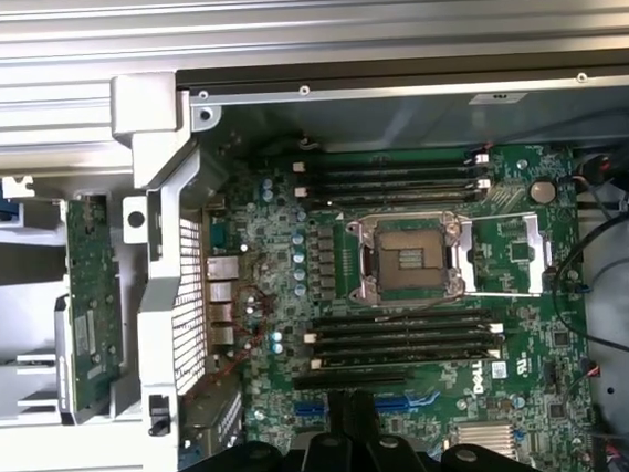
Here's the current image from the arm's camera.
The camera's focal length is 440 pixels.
So how far away from us is the spot at 213,402 in this picture in cm? Leave out the unit.
28.5
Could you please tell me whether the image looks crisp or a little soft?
A little soft
I need the actual distance from the point seen at 92,302 to the spot at 439,72, not the on-screen one. (in cm) Leave out the unit.
27.8
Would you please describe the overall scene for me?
The photo looks down into an open computer chassis with a green Dell motherboard inside. Banks of black memory slots sit above and below a processor socket, and cables run along the right side. A separate green circuit board is visible on the left, and dark gripper parts appear at the bottom edge.
How much distance separates the camera from the point seen at 92,302 in cm? Leave out the unit.
31.5
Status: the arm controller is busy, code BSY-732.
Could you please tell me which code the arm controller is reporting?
BSY-732
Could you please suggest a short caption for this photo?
Gripper above an open Dell computer
